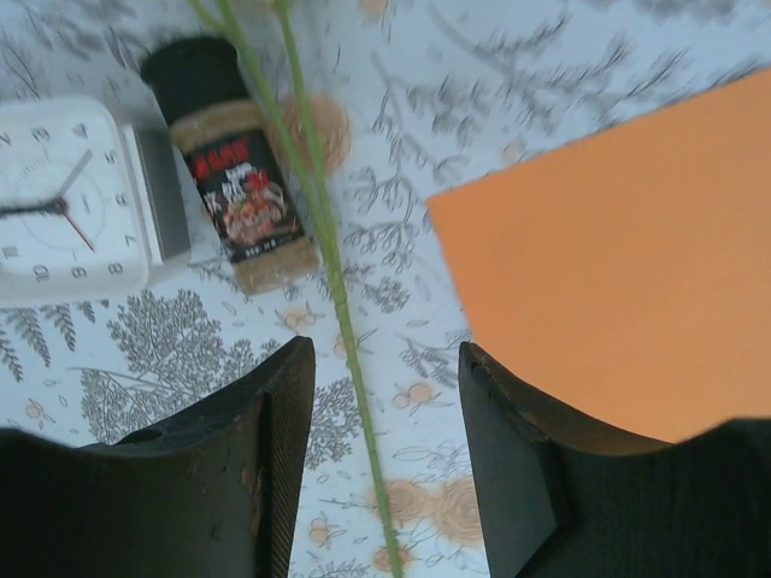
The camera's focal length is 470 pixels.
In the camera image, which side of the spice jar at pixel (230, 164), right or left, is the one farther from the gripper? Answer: Left.
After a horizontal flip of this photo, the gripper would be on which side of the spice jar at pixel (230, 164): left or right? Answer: Left.
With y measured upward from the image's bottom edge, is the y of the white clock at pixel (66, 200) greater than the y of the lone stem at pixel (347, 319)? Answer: Yes.
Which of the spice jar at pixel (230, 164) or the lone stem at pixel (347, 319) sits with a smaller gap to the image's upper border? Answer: The spice jar.
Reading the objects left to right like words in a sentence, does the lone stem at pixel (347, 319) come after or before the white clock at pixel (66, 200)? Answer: After.
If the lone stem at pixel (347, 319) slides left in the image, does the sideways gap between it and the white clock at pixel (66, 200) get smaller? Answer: Yes.
